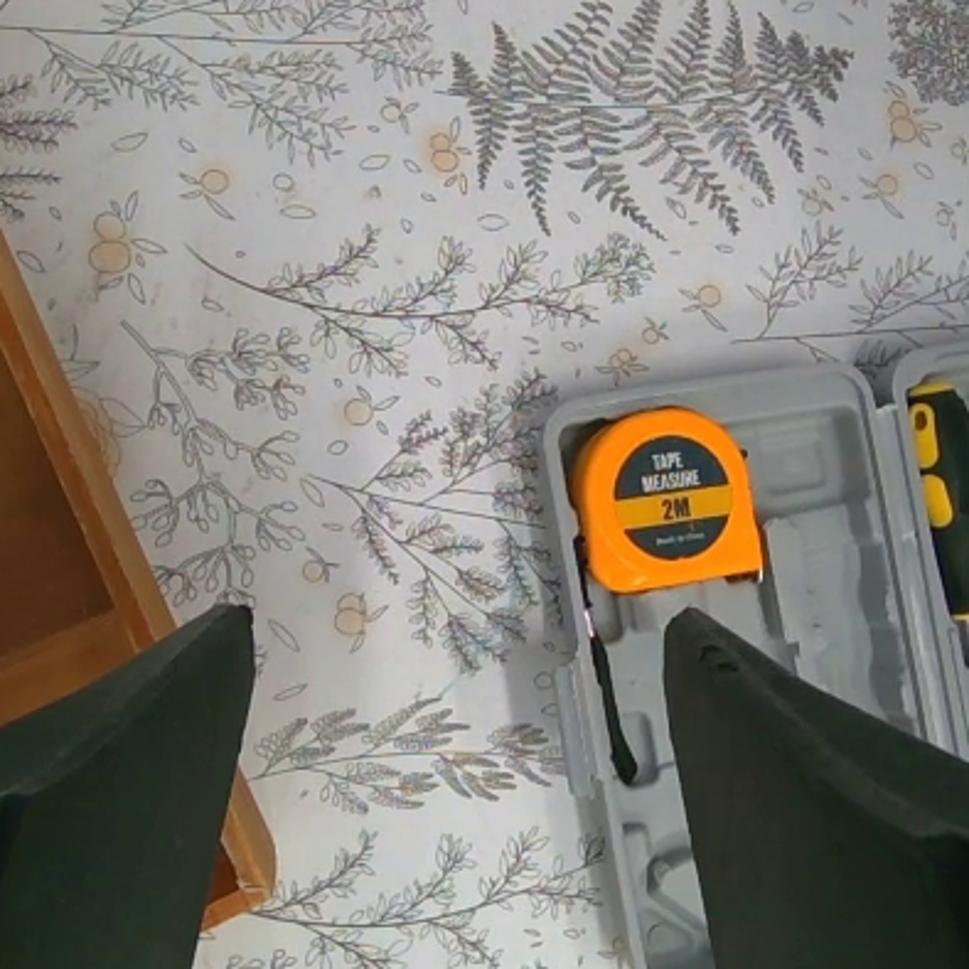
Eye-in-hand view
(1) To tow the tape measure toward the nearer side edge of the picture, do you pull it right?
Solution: yes
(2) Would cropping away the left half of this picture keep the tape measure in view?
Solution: yes
